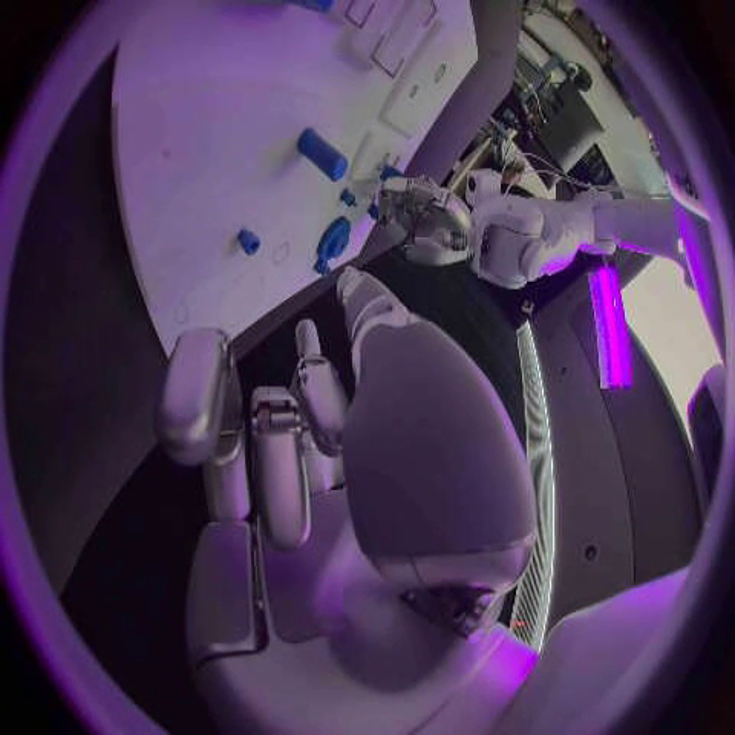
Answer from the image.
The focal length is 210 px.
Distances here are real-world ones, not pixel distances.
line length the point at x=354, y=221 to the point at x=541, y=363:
2.459 m
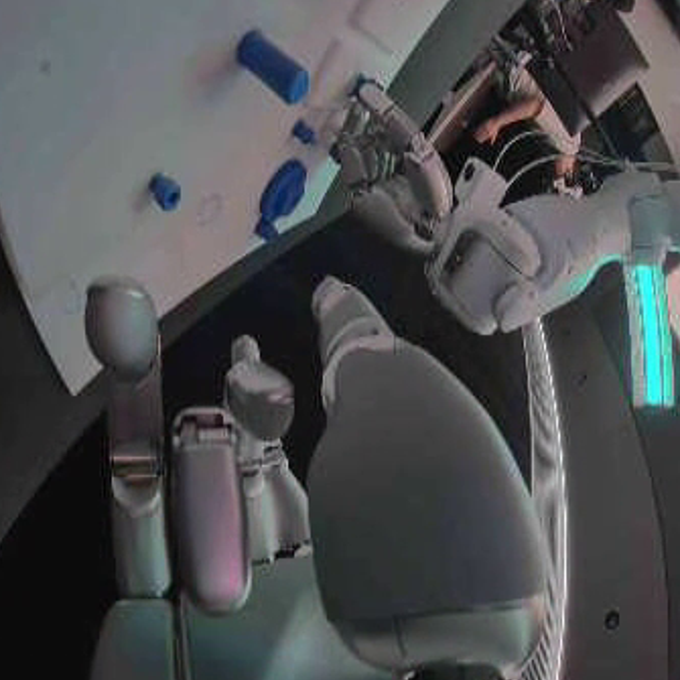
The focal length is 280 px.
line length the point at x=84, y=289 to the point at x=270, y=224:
0.205 m
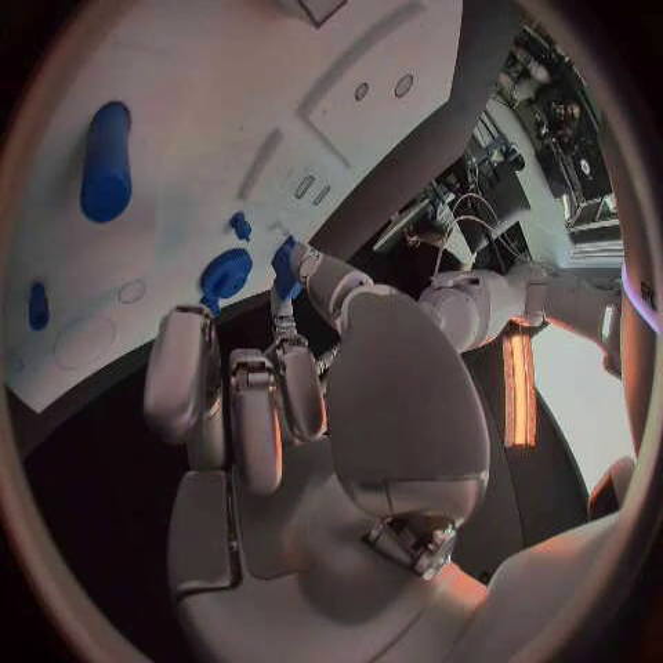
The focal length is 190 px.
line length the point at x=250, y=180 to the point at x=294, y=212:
0.084 m
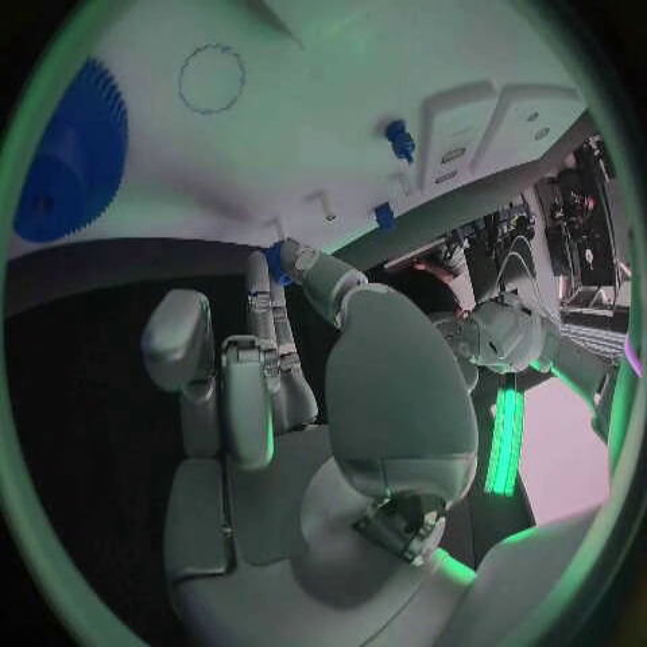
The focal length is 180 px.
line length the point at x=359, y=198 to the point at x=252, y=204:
0.103 m
